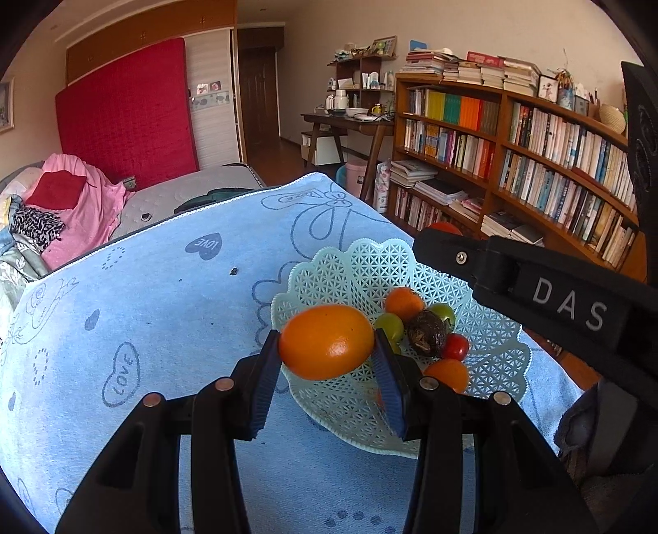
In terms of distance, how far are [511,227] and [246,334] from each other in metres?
1.31

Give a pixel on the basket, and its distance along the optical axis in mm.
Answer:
(329, 267), 248 mm

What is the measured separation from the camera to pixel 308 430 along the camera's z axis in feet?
0.56

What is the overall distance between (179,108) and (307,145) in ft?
5.25

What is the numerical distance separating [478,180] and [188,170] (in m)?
2.84

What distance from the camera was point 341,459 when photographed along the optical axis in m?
0.15

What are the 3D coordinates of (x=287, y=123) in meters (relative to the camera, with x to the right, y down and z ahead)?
(-0.748, -2.846, 4.246)

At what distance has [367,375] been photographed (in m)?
0.20

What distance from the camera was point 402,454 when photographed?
105 mm

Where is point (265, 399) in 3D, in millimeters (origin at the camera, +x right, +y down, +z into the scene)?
(-23, 48, 84)

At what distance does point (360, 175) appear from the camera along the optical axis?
2044 mm

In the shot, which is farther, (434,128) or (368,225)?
(434,128)

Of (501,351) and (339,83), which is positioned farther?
(339,83)

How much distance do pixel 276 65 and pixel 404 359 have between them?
581.8cm

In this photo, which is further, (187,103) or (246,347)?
(187,103)

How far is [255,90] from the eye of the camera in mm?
4101

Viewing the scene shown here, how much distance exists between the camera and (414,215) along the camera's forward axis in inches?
68.41

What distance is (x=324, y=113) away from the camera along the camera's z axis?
81.90 inches
